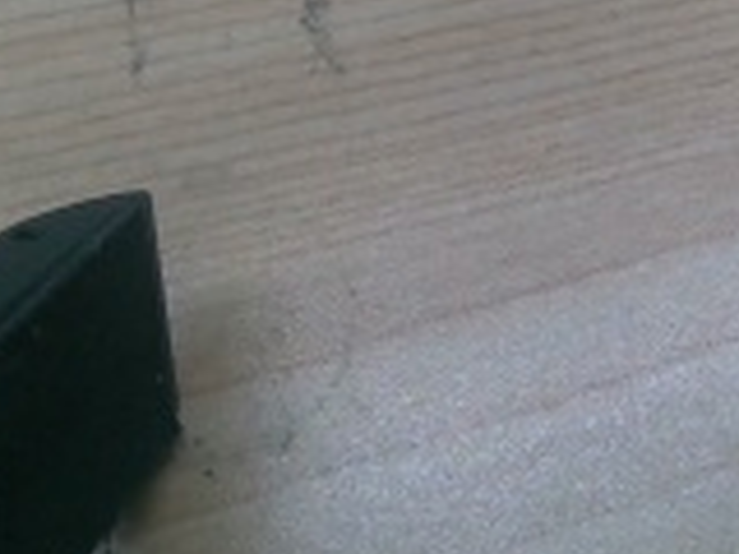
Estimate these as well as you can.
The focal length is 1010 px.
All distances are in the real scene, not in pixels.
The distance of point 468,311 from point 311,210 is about 21mm.
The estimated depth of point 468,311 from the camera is 103mm.
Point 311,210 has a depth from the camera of 110mm.
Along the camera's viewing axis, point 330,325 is 105mm out.
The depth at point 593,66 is 110mm.
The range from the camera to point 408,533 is 97mm.
